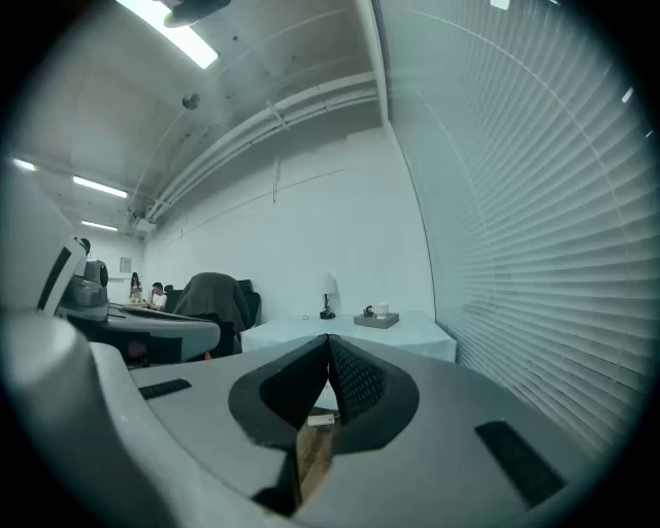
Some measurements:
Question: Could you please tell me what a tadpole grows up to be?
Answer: A tadpole grows up to be a frog or a toad.

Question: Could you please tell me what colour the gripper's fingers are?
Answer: Black

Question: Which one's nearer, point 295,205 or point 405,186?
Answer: point 405,186

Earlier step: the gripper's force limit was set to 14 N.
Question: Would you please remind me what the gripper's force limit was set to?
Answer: 14 N

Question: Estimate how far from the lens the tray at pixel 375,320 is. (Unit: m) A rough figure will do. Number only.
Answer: 0.9

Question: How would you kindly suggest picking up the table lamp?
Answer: Hold it by its base, gently and upright.

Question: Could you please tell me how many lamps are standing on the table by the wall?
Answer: There is one lamp standing on the table.

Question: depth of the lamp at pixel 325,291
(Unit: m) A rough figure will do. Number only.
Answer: 1.2

